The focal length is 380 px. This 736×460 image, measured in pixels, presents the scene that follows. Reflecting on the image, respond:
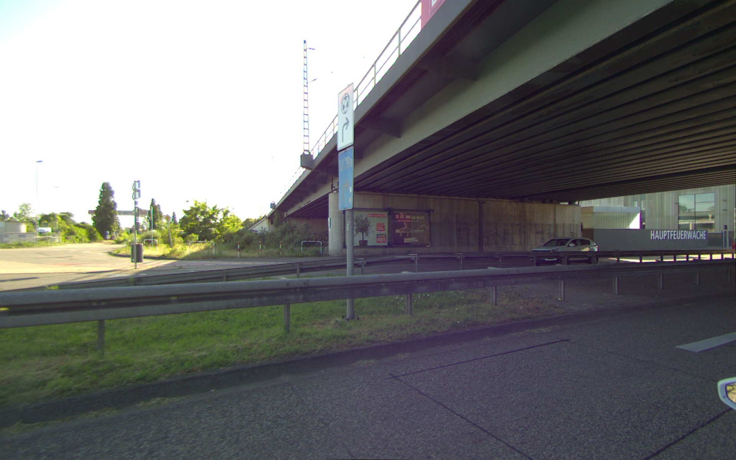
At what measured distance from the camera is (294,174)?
1507 inches

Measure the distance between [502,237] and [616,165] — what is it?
50.2 ft

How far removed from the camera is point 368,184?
28.4 metres

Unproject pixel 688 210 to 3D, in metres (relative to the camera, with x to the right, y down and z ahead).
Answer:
(55.69, -3.78, 66.15)

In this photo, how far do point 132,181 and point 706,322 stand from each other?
18.5m

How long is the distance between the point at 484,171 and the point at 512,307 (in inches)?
675

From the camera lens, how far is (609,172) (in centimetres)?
2270

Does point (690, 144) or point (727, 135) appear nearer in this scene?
point (727, 135)

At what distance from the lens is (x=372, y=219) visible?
94.8 ft

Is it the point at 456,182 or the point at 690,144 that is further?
the point at 456,182

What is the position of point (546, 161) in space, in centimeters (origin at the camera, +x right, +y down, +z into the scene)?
(895, -349, 1923)

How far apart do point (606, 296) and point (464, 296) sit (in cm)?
329

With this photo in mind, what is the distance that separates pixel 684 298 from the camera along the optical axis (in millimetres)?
8719

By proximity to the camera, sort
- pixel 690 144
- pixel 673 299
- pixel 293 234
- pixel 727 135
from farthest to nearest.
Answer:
pixel 293 234, pixel 690 144, pixel 727 135, pixel 673 299

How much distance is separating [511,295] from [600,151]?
39.9ft

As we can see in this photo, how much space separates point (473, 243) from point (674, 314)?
26.3 m

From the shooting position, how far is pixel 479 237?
33601 mm

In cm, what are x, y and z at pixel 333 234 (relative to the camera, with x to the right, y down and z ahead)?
(-273, 11, 2775)

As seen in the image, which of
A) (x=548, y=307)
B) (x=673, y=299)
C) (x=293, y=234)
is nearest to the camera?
(x=548, y=307)

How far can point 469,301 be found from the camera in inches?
292

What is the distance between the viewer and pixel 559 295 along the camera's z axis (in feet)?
26.3

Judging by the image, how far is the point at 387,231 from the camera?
2958 cm

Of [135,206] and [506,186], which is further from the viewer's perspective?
[506,186]
